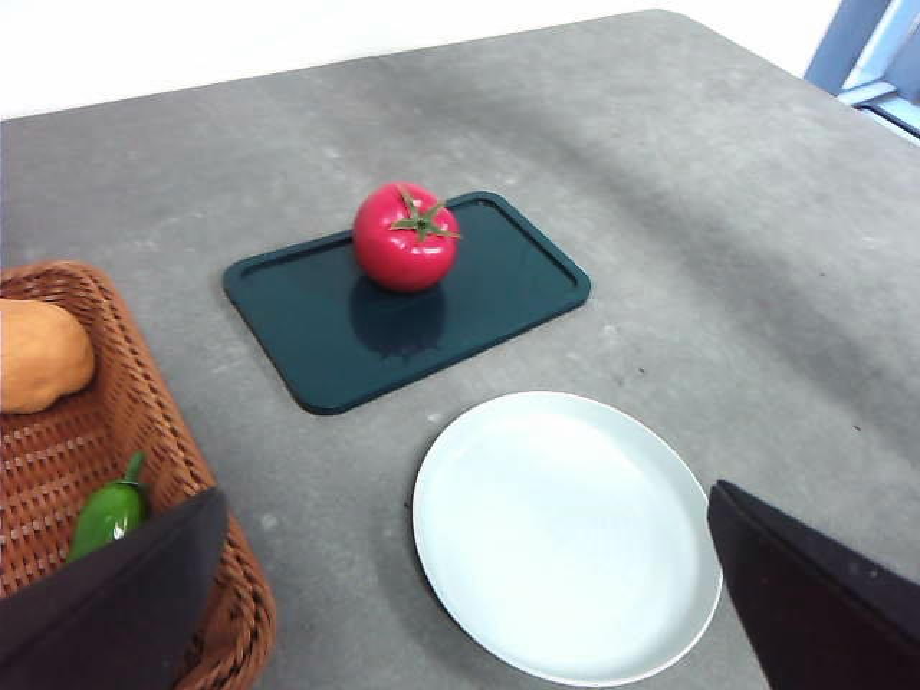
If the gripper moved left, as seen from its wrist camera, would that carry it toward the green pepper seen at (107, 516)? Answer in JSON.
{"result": "yes"}
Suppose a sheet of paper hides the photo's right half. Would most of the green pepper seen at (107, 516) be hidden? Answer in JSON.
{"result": "no"}
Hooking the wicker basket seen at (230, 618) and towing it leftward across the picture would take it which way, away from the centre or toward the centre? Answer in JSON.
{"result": "away from the centre"}
